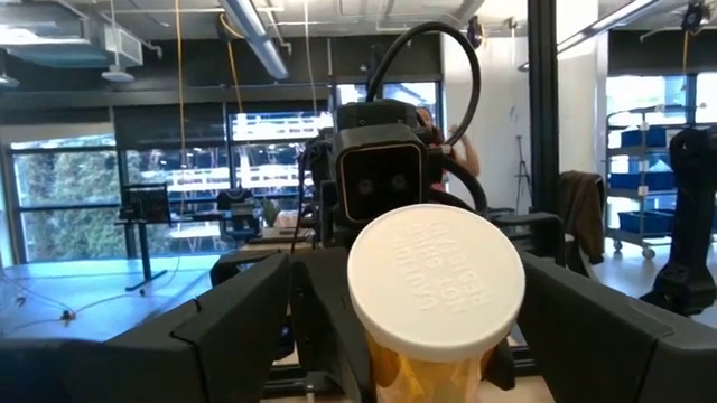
[request] how much distance between gripper fingers and the white cap
[reply] 25 mm
